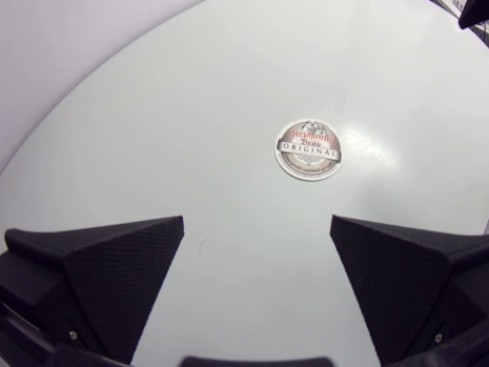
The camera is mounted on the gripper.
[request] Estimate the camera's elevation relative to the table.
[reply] approximately 29.9 centimeters
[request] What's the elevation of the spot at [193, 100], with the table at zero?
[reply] approximately 0.0 centimeters
